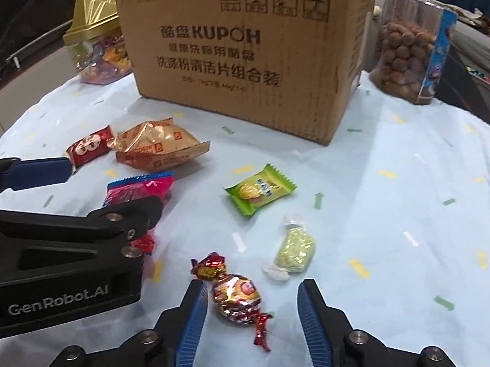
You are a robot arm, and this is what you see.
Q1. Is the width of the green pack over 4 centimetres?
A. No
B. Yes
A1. A.

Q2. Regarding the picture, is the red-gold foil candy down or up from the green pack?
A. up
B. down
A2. B.

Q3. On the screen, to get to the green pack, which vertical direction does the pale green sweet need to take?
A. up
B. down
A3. A.

